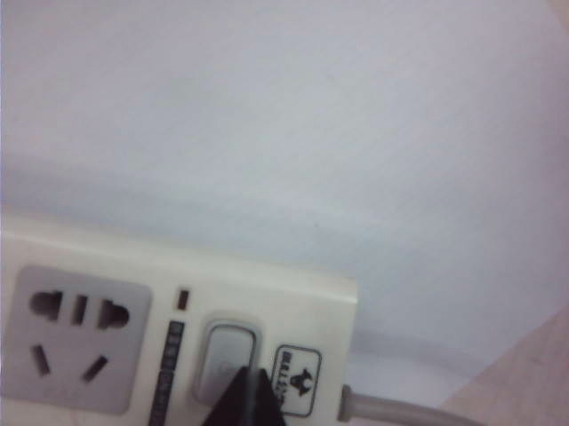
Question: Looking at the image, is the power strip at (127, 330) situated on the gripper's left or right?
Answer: left

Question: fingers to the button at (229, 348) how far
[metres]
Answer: 0.015 metres

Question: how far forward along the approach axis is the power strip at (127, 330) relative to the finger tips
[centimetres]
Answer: 1.3 centimetres

